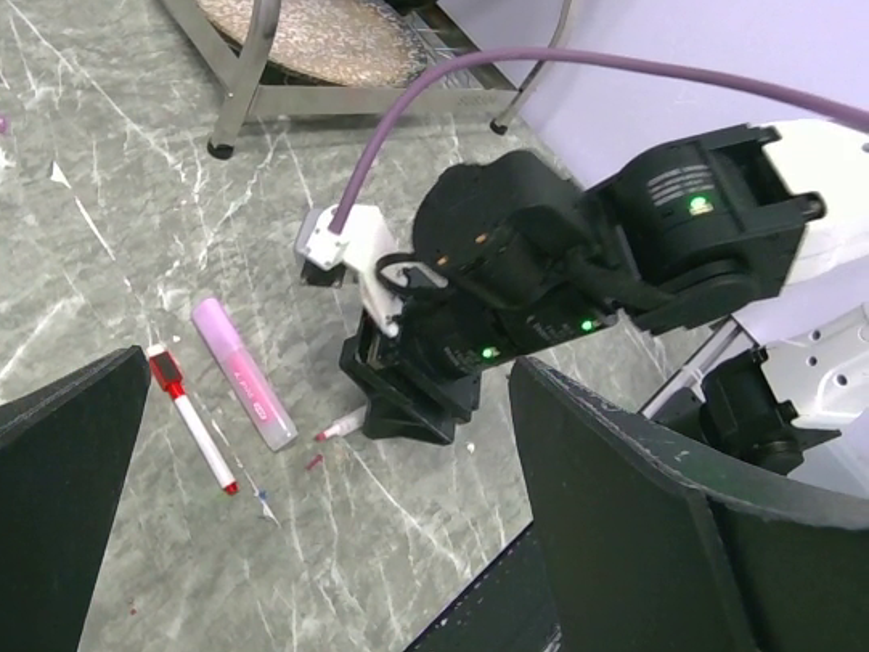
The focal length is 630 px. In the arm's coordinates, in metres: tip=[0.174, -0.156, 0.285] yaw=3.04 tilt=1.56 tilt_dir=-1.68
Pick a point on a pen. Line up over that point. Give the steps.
Pen: at (167, 373)
Spot straight below the gripper: (134, 605)
Gap right in the image ≈ -0.011 m, after correcting for the viewing angle (in raw pixels, the point is right of the landing spot)
Gap up in the image ≈ 0.139 m
Image right, in the arm's axes = (cos(yaw), sin(yaw)) = (cos(3.04), sin(3.04)) = (-0.995, 0.101)
Image up, in the arm's axes = (-sin(yaw), cos(yaw)) = (-0.101, -0.995)
Move = gap right · image right + gap up · image up = -0.011 · (-0.995, 0.101) + 0.139 · (-0.101, -0.995) = (-0.003, -0.139) m
New position = tip + move = (0.174, -0.156) + (-0.003, -0.139) = (0.171, -0.295) m
Length of the move = √((-0.003)² + (-0.139)²) = 0.139 m
Lined up before the move (within 0.02 m)? 0.139 ≥ 0.02, so no
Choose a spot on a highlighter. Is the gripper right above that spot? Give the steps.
Highlighter: at (211, 320)
Spot straight below the gripper: (134, 605)
Gap right in the image ≈ 0.009 m
Gap up in the image ≈ 0.183 m
Image right, in the arm's axes = (cos(yaw), sin(yaw)) = (cos(3.04), sin(3.04)) = (-0.995, 0.101)
Image up, in the arm's axes = (-sin(yaw), cos(yaw)) = (-0.101, -0.995)
Move = gap right · image right + gap up · image up = 0.009 · (-0.995, 0.101) + 0.183 · (-0.101, -0.995) = (-0.027, -0.181) m
New position = tip + move = (0.174, -0.156) + (-0.027, -0.181) = (0.147, -0.337) m
Length of the move = √((-0.027)² + (-0.181)²) = 0.183 m
Lined up (within 0.02 m)? 0.183 ≥ 0.02, so no
